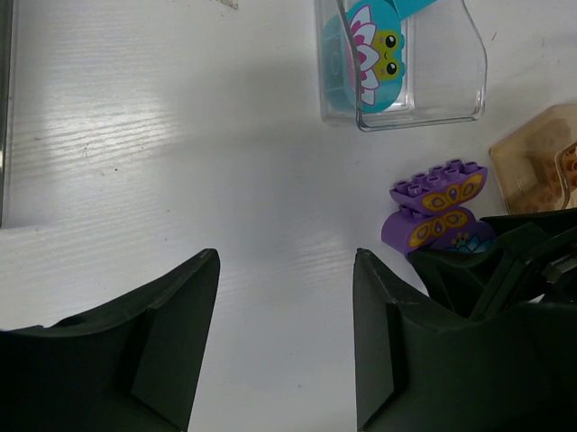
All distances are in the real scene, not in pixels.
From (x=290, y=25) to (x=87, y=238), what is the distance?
18.8 centimetres

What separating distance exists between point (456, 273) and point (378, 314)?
0.15m

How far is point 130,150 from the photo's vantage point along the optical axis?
0.716ft

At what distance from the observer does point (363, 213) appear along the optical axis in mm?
272

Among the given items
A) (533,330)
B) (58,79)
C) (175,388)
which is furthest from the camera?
(58,79)

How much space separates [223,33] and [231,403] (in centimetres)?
27.3

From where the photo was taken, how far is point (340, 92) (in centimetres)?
22.9

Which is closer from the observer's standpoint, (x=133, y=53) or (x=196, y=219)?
(x=133, y=53)

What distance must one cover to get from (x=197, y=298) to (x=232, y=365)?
18.4cm

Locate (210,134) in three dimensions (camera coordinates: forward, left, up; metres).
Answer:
(0.228, 0.050, 0.055)

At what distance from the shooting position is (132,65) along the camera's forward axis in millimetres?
207

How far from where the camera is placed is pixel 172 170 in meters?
0.23

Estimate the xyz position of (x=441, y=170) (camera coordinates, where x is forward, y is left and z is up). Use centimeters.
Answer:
(26.5, -11.5, 3.7)

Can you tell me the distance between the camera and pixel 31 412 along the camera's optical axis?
47 millimetres

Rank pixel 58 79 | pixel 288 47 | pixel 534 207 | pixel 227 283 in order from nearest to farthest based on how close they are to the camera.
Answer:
pixel 58 79 < pixel 288 47 < pixel 227 283 < pixel 534 207

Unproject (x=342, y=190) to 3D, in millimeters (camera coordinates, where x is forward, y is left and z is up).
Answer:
(262, -39, 21)

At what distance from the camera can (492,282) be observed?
171 mm

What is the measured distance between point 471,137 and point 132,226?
0.857ft

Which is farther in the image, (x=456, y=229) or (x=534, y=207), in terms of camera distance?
(x=534, y=207)

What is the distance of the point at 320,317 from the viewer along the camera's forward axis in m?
0.29

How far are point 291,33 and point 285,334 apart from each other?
218mm

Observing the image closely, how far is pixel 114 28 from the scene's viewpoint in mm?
200

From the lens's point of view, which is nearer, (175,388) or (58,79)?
(175,388)
